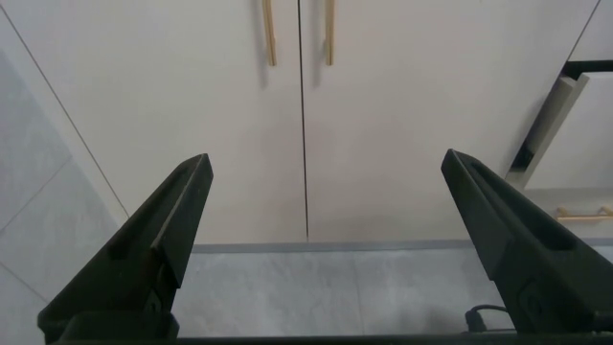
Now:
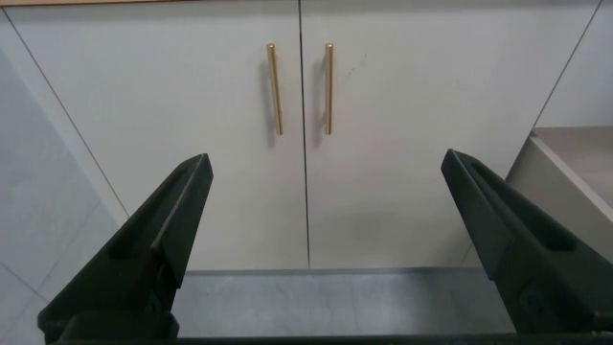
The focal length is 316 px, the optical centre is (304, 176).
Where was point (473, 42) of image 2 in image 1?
out of view
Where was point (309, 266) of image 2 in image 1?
[308, 240]
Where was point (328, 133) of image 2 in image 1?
[328, 65]
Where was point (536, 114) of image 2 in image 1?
[570, 44]
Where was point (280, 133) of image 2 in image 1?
[273, 64]
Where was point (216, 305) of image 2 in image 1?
[207, 284]
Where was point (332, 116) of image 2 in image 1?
[334, 45]
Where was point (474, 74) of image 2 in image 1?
out of view
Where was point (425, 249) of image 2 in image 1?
[436, 218]
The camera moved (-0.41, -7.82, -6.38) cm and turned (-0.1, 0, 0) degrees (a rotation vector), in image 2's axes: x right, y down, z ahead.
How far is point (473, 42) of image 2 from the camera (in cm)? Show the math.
Match in image 1: out of view, so can't triangulate
Depth ≈ 39.1 cm
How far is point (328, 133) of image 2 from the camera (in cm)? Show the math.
Match in image 1: (328, 65)
Lens distortion: small
Corrected for the turn = (328, 65) rotated by (0.1, 0, 0) degrees = (328, 64)
Parallax in y = 64 − 133 = -69 px
Pixels from centre = 64 − 176 = -112 px
Depth = (focal length × move down − pixels from centre × move ahead) ÷ parallax = (316 × (-7.82) − (-112) × (-6.38)) ÷ (-69) = (-2471.12 − 714.56) ÷ (-69) = -3185.68 ÷ (-69) = 46.2 cm
